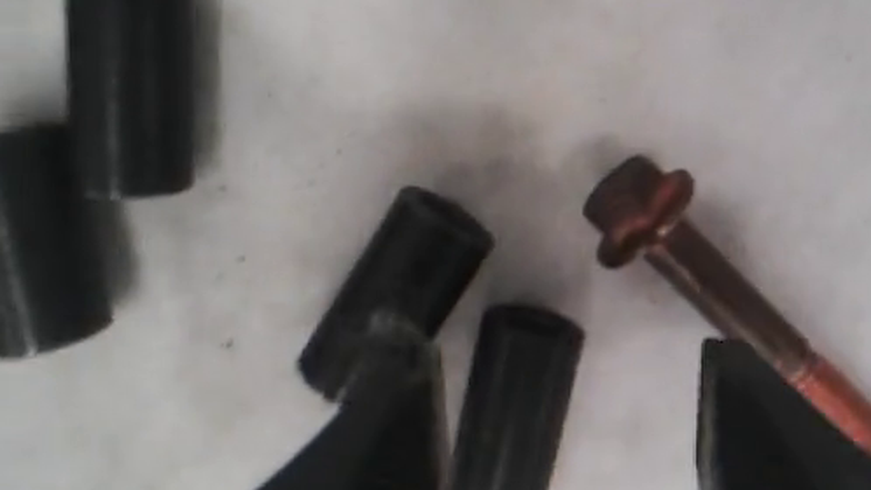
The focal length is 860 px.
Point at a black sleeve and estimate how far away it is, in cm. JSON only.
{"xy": [511, 415], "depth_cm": 13.9}
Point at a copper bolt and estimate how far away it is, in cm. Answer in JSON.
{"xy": [735, 308], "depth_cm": 14.4}
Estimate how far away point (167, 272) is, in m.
0.15
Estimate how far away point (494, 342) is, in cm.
14.1
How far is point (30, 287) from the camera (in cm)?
13.0
